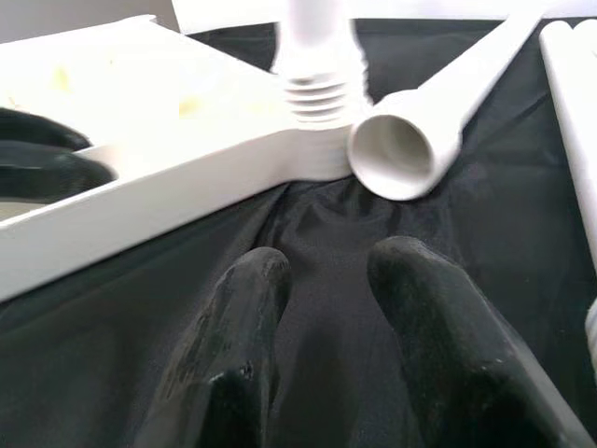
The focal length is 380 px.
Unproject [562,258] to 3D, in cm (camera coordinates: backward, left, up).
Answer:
(-15.5, -10.9, -1.6)

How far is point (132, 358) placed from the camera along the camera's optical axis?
0.461 feet

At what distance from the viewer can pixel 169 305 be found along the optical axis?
0.517 feet

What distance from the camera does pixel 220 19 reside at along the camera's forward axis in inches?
20.85

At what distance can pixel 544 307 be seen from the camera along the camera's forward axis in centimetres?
13.8

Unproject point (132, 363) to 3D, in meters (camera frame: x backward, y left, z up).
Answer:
(-0.140, 0.062, -0.054)

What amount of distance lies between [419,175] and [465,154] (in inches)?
2.11

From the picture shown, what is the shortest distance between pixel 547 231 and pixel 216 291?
15.6 cm

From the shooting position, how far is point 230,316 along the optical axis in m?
0.067

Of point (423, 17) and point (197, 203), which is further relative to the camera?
point (423, 17)

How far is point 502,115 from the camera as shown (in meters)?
0.253

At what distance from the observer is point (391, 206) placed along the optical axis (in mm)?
193

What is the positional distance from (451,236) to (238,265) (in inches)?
4.64

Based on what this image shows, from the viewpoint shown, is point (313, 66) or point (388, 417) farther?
point (313, 66)

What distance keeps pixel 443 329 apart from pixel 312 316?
3.48 inches

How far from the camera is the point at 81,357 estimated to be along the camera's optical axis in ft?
0.465

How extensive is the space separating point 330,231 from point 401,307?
107mm

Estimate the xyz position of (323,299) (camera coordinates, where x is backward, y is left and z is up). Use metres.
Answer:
(-0.153, -0.010, -0.032)

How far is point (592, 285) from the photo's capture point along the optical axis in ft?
0.470

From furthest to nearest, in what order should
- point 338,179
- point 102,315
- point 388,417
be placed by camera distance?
1. point 338,179
2. point 102,315
3. point 388,417

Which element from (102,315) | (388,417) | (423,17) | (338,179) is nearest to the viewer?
(388,417)

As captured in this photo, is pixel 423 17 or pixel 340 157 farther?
pixel 423 17

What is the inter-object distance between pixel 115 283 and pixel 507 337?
0.523 ft
